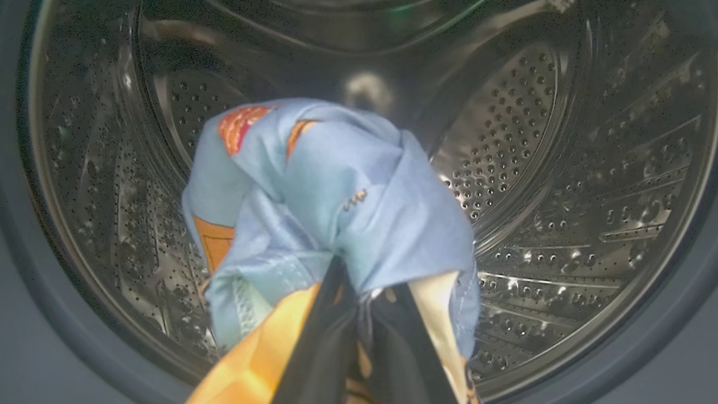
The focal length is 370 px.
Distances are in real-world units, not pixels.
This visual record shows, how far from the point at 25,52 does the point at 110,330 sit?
0.402 ft

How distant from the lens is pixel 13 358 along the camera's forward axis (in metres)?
0.116

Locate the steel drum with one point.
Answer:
[569, 151]

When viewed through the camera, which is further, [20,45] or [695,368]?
[695,368]

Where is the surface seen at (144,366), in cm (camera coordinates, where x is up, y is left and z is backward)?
(-8.1, 10.6, -18.0)

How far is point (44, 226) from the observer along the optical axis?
143mm

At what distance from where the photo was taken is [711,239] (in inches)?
7.16

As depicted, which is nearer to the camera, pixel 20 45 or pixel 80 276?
pixel 20 45

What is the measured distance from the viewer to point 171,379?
7.46 inches

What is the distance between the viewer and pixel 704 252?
0.184 metres

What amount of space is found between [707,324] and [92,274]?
0.294 meters

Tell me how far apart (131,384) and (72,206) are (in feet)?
0.279

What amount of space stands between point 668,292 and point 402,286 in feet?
0.684

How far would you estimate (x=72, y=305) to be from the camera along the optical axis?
154 mm

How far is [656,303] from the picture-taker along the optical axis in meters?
0.203

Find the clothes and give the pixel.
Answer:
(329, 204)

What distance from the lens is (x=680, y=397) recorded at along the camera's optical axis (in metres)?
0.159

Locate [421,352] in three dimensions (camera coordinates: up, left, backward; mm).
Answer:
(-28, -12, -66)
